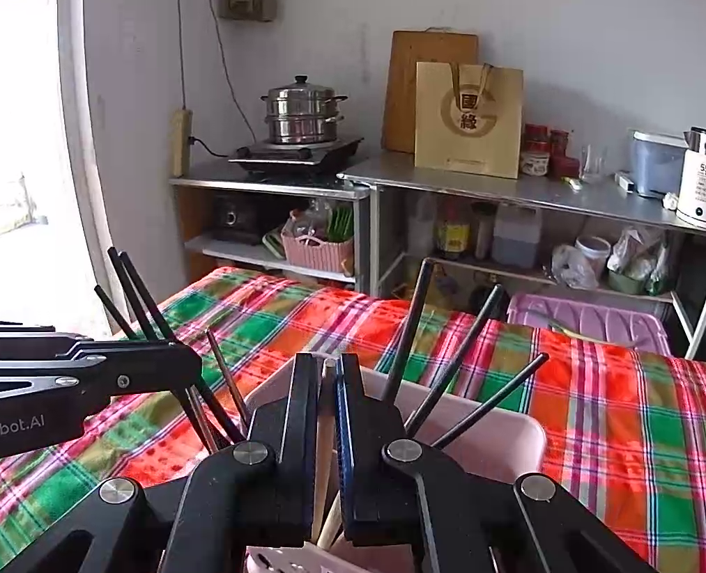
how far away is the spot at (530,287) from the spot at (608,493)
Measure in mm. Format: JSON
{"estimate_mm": 1212}

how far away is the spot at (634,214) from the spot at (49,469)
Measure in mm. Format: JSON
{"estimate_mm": 1228}

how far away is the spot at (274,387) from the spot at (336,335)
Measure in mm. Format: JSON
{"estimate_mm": 278}

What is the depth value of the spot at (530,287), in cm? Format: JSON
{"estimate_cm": 141.7}

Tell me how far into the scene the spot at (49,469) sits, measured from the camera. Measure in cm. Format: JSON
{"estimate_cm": 29.5}

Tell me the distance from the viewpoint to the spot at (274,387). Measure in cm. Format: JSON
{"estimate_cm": 23.4}

